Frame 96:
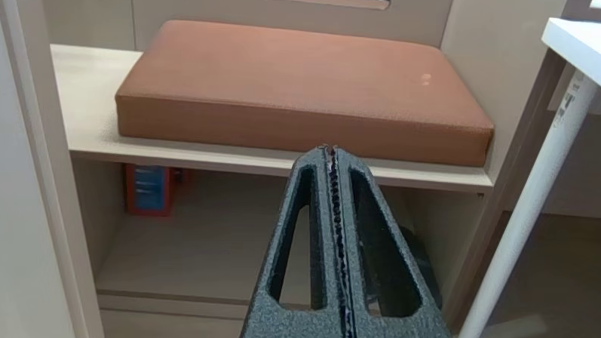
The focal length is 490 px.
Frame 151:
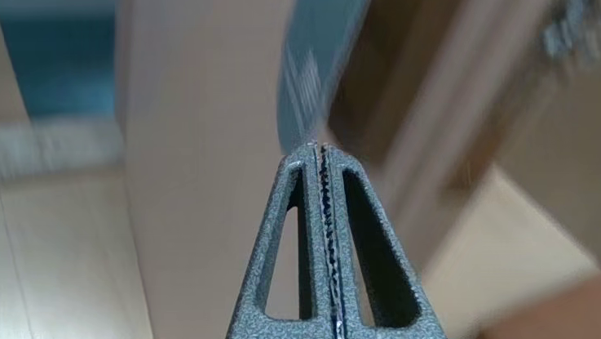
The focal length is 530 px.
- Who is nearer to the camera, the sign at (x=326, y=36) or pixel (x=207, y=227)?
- The sign at (x=326, y=36)
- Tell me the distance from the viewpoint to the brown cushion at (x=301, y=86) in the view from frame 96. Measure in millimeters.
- ~953mm
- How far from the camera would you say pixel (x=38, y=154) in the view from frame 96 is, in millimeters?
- ~542mm
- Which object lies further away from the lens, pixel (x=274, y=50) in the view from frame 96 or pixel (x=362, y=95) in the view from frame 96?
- Pixel (x=274, y=50) in the view from frame 96
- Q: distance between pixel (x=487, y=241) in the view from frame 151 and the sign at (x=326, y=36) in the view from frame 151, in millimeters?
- ~804mm
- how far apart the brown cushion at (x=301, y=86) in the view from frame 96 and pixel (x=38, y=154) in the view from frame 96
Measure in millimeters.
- ~528mm
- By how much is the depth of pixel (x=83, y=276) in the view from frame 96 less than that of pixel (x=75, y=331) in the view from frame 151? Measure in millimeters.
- 430mm
